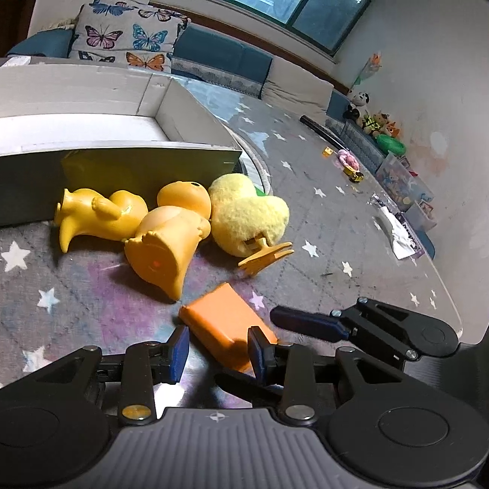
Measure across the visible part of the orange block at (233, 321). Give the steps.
Physical size ≈ 4.2 cm
Edge pixels: (205, 347), (250, 307)
Apparent size = √((250 − 205)² + (347 − 307)²) = 60 px
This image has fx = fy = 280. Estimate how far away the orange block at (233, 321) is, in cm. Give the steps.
Depth = focal length × physical size / apparent size = 280 × 4.2 / 60 = 19.6 cm
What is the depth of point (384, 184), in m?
1.767
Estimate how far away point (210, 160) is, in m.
0.222
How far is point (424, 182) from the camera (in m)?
1.670
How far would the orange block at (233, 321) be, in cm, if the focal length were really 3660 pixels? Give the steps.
Depth = focal length × physical size / apparent size = 3660 × 4.2 / 60 = 256.2 cm
